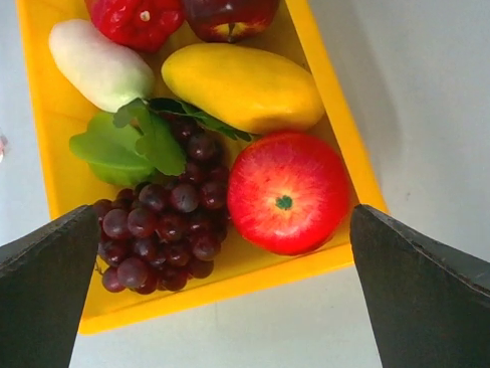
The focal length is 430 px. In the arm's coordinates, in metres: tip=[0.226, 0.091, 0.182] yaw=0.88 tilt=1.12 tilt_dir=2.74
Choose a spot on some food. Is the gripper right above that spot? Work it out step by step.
Food: at (288, 185)
Going straight down, the gripper lands at: (320, 220)
Offset right in the image ~ -0.015 m
Offset up in the image ~ 0.019 m
Image right, in the arm's axes = (cos(yaw), sin(yaw)) = (cos(0.88), sin(0.88)) = (0.637, 0.771)
Image up, in the arm's axes = (-sin(yaw), cos(yaw)) = (-0.771, 0.637)
Move = offset right * image right + offset up * image up = -0.015 * (0.637, 0.771) + 0.019 * (-0.771, 0.637) = (-0.024, 0.001) m
Target = tip + move = (0.226, 0.091) + (-0.024, 0.001) = (0.202, 0.092) m
Length of the move = sqrt((-0.024)**2 + 0.001**2) = 0.024 m
Lined up (within 0.02 m)? 0.024 >= 0.02, so no
